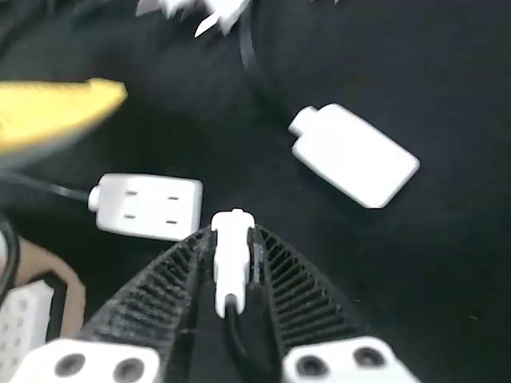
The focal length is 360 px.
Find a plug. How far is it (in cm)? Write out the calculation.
Position in the image: (233, 268)
Edge pixels: (213, 264), (249, 262)
Size in pixels = √((249 - 213)² + (264 - 262)²) = 36 px
Real size ≈ 1.2 cm
Distance from the camera = focal length × real size / size in pixels = 360 × 1.2 / 36 = 12.0 cm
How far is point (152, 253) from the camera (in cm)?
19.8
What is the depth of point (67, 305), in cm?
20.3
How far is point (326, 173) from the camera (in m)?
0.17
